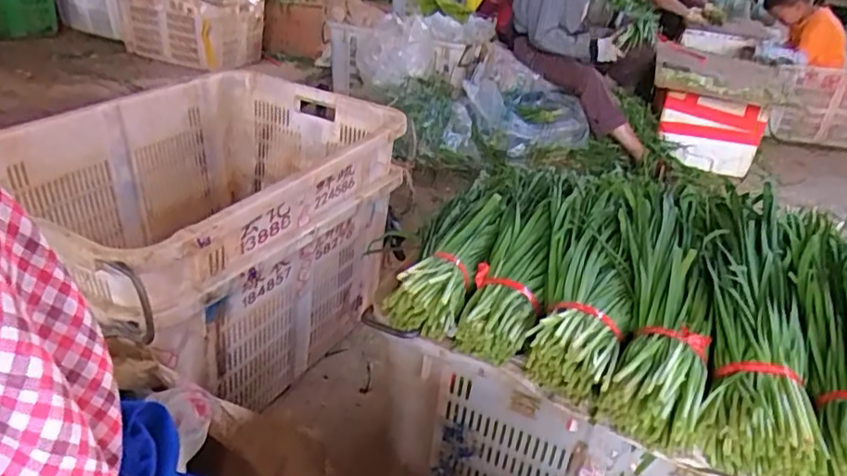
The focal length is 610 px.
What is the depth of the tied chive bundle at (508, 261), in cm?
85.0
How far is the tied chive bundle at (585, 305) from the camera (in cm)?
79.3
